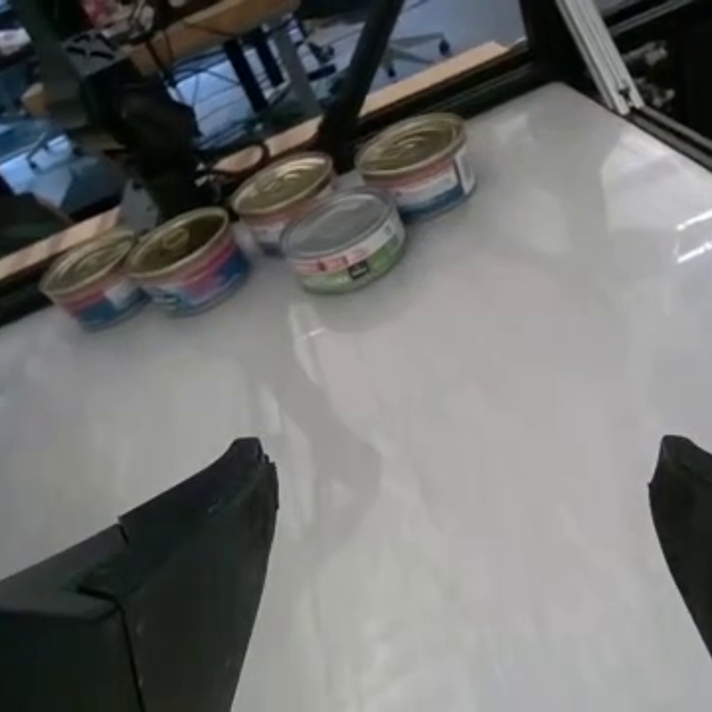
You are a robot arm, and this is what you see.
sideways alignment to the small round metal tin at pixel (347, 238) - 5 cm to the left
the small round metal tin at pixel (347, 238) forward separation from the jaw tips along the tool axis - 33 cm
